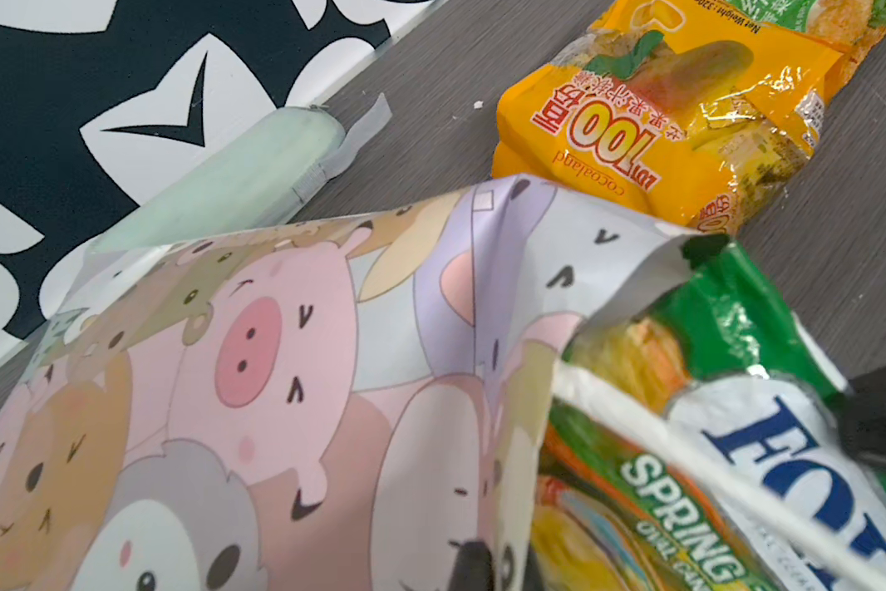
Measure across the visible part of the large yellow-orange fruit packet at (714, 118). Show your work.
Real span ≈ 15.1 cm
Edge pixels: (546, 64), (813, 150)
Apparent span = √((813 - 546)² + (150 - 64)²) = 281 px
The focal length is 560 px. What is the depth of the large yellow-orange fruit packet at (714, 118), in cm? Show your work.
Depth = focal length · real span / apparent span = 560 · 15.1 / 281 = 30.1 cm
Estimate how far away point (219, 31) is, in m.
0.399
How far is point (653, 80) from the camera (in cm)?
30.6
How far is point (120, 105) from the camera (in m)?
0.378
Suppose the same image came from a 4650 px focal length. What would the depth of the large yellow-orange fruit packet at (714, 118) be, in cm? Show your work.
Depth = focal length · real span / apparent span = 4650 · 15.1 / 281 = 249.9 cm
